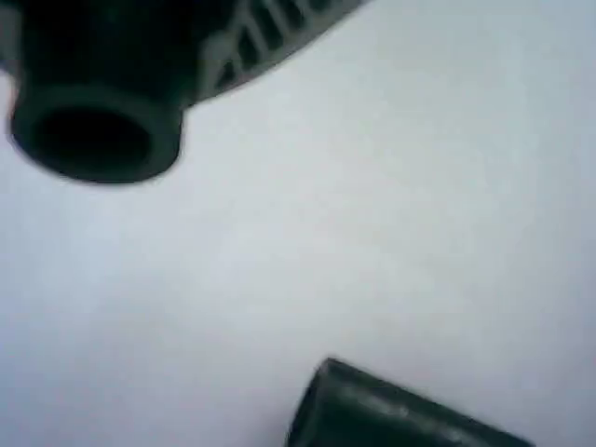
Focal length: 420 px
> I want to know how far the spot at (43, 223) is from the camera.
197 millimeters.
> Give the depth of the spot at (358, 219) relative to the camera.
190 millimeters.
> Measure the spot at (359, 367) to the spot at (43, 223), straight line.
171 millimeters.
